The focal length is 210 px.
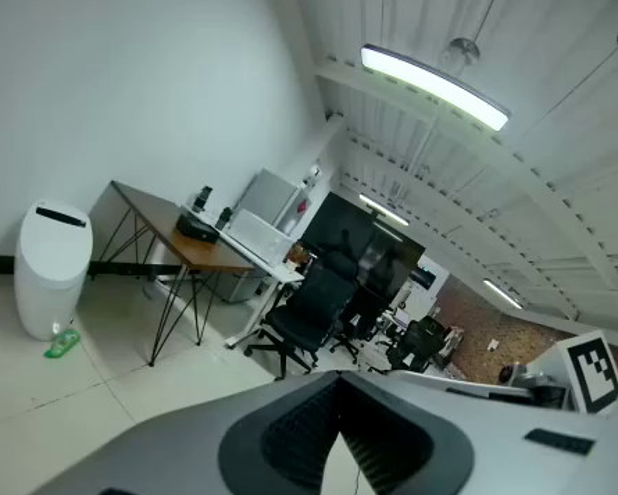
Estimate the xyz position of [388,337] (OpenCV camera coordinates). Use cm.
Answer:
(153.5, 175.8, 370.3)

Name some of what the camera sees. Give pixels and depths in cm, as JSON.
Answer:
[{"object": "table", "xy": [185, 242], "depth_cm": 105.5}]

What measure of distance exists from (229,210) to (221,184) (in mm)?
544

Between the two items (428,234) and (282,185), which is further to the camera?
(428,234)

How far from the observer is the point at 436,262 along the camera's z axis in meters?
4.065

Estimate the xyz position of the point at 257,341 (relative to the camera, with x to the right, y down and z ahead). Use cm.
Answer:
(-51.9, 91.1, 193.5)

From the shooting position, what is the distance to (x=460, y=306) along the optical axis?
3.975 m

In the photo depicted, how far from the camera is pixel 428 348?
2.073 meters

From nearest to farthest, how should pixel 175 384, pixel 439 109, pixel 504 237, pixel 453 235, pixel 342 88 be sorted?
pixel 175 384 < pixel 439 109 < pixel 342 88 < pixel 504 237 < pixel 453 235

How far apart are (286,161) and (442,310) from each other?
14.575ft

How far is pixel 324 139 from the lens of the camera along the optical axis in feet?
9.538

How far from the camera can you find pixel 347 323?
2.671 meters

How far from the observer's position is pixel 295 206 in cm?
232.3

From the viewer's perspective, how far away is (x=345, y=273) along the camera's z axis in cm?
193.3

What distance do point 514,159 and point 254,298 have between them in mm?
3461

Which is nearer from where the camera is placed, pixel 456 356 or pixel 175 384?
pixel 175 384

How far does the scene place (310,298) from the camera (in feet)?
6.481

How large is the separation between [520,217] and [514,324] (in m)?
3.296
